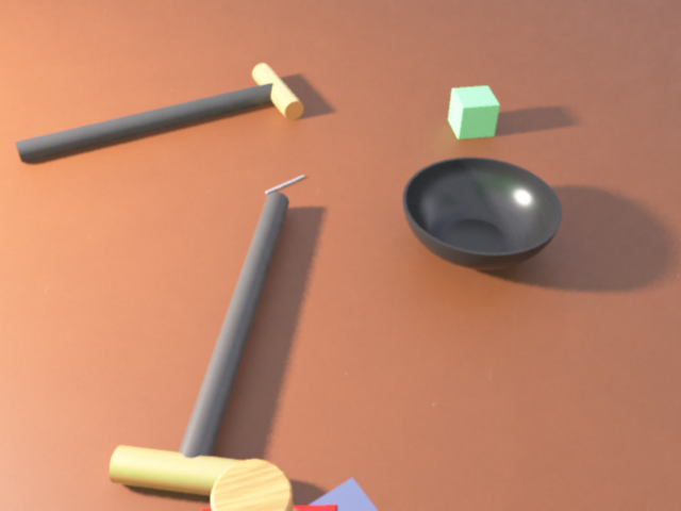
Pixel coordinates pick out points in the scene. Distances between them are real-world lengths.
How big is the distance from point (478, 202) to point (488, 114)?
14.9 centimetres

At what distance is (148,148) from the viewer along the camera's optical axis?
2.775ft

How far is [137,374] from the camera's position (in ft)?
1.954

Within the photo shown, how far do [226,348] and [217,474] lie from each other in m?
0.116

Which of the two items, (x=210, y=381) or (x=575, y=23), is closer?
(x=210, y=381)

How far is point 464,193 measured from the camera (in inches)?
29.75

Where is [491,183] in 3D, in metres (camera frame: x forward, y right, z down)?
(0.752, 0.162, -0.077)

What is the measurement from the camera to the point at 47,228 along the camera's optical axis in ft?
2.413

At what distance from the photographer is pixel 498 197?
750 millimetres

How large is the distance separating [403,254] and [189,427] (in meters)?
0.283

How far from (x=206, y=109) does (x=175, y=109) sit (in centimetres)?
3.9

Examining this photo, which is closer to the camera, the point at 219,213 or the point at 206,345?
the point at 206,345

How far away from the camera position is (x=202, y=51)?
3.389ft

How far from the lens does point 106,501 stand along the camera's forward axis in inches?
20.08

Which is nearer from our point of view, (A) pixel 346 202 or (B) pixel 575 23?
(A) pixel 346 202

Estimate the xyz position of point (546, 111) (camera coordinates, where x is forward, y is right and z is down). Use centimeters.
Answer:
(91.4, 26.9, -18.8)

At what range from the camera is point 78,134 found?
826mm
